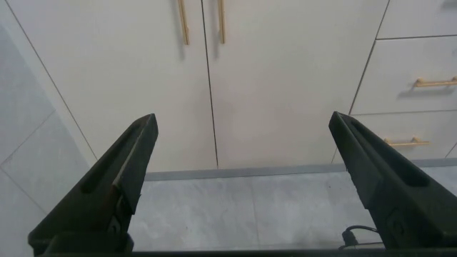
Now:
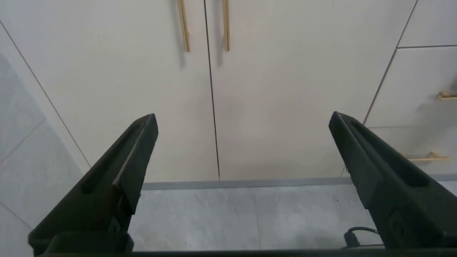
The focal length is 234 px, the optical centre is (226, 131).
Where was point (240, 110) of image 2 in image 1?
[235, 99]
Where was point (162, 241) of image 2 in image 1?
[164, 227]
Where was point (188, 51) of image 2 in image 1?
[187, 44]
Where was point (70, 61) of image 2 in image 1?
[79, 55]
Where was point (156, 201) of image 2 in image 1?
[157, 191]
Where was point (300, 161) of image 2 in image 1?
[293, 149]
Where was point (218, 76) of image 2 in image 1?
[215, 68]
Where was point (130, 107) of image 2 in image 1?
[134, 98]
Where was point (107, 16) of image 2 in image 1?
[114, 14]
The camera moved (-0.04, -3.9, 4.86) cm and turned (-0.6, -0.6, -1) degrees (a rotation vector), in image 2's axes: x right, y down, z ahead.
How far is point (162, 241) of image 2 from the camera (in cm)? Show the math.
Same point in image 1: (164, 227)
Lens distortion: small
Without the rotation = (164, 227) rotated by (0.6, 0.6, 1) degrees = (165, 223)
Disparity in y = 223 - 241 = -18 px
Pixels from centre = 223 - 131 = 92 px
Depth = (focal length * move down - pixels from centre * move ahead) / disparity = (234 * (-3.9) - 92 * 4.86) / (-18) = (-912.6 - 447.12) / (-18) = -1359.72 / (-18) = 75.5 cm
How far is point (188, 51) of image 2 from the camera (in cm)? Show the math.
Same point in image 1: (187, 44)
Lens distortion: small
Without the rotation = (187, 44) rotated by (0.6, 0.6, 1) degrees = (191, 41)
Disparity in y = 41 - 51 = -10 px
Pixels from centre = 41 - 131 = -90 px
Depth = (focal length * move down - pixels from centre * move ahead) / disparity = (234 * (-3.9) - (-90) * 4.86) / (-10) = (-912.6 - (-437.4)) / (-10) = -475.2 / (-10) = 47.5 cm
